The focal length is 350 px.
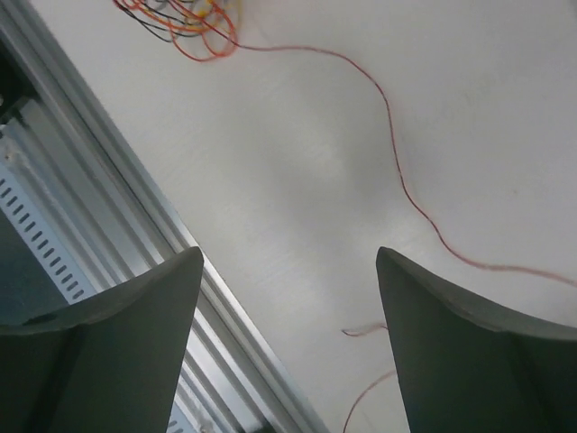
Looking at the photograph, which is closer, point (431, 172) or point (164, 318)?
point (164, 318)

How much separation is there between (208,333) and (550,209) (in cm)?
32.6

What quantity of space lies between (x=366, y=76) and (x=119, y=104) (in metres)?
0.232

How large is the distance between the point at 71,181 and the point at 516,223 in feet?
1.371

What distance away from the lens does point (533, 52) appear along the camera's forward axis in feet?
0.874

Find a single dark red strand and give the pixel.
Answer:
(400, 177)

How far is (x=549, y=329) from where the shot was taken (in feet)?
0.232

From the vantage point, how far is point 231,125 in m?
0.318

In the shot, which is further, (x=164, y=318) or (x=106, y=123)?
(x=106, y=123)

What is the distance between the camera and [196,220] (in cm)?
33.9

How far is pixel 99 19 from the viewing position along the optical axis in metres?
0.326

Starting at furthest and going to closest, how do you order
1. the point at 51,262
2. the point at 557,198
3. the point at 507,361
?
the point at 51,262
the point at 557,198
the point at 507,361

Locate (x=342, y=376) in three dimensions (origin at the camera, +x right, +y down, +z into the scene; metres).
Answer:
(0.051, 0.149, 0.336)

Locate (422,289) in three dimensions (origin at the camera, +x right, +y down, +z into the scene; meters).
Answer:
(0.038, 0.019, 0.101)

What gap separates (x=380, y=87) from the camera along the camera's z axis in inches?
11.40

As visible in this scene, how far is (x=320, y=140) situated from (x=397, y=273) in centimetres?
20.2

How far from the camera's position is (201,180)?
33.2cm

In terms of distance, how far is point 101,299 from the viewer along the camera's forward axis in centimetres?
9.2
